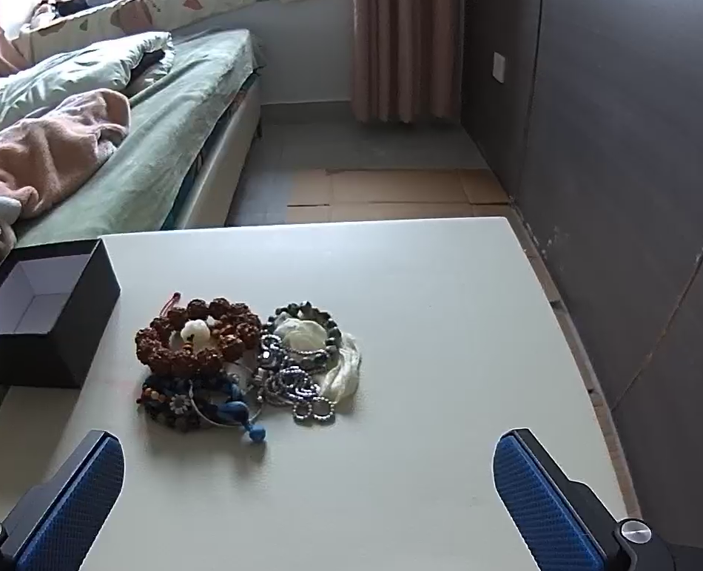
Of the spot at pixel [234, 315] and the spot at pixel [411, 80], the shallower in depth is the spot at pixel [234, 315].
Of the spot at pixel [225, 210] and the spot at pixel [634, 75], the shallower in depth is the spot at pixel [634, 75].
Of the spot at pixel [379, 129] and the spot at pixel [297, 386], the shallower in depth is the spot at pixel [297, 386].
The distance from the camera to the spot at pixel [197, 17] is 150.9 centimeters.
Taking depth into account, the spot at pixel [197, 17] and the spot at pixel [234, 315] are 168.4 centimeters apart.
